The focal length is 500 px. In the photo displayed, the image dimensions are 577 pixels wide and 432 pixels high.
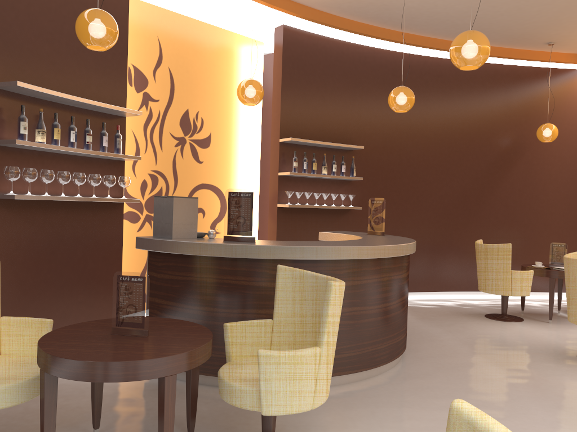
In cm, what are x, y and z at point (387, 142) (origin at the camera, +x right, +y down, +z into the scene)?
(151, -113, 759)

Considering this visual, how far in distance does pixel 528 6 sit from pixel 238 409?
19.5 ft

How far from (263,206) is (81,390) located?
4.70m

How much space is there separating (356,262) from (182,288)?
53.9 inches

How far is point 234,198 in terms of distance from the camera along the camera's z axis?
392 centimetres

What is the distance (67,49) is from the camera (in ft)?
14.8

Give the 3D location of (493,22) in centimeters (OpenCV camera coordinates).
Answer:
(280, -265, 683)

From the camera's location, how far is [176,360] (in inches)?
92.4

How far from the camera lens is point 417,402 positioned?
3.62 metres

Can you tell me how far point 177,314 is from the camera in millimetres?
3868

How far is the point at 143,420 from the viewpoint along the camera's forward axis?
3.17m

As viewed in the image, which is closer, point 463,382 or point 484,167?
point 463,382

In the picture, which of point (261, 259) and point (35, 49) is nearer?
point (261, 259)

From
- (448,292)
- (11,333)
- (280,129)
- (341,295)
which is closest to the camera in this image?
(341,295)

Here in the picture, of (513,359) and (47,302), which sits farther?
(513,359)

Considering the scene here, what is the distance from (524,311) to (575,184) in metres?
2.61

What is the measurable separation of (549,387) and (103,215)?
4248mm

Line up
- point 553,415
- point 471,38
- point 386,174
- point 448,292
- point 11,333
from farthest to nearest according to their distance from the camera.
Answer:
point 448,292, point 386,174, point 471,38, point 553,415, point 11,333

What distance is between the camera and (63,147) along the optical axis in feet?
13.8

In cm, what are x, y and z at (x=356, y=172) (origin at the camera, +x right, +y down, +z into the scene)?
(101, -64, 738)

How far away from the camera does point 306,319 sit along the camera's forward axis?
3044 mm

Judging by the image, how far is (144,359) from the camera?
7.41 feet

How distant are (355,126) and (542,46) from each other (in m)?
3.28
